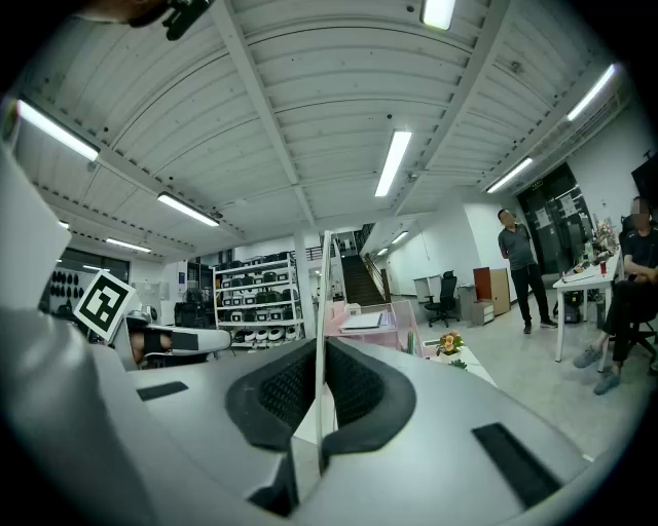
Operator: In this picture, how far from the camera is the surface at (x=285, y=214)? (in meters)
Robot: About 3.284 meters
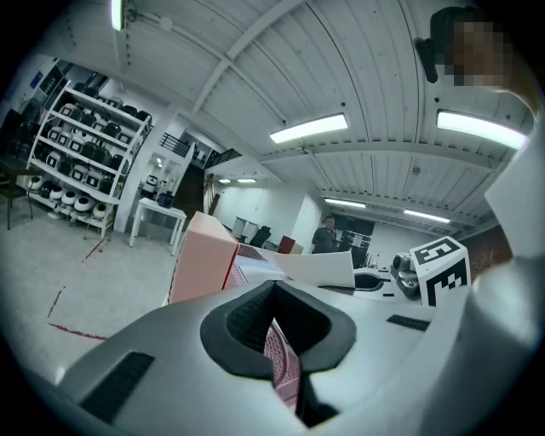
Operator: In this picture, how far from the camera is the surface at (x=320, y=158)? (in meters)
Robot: About 2.575 meters
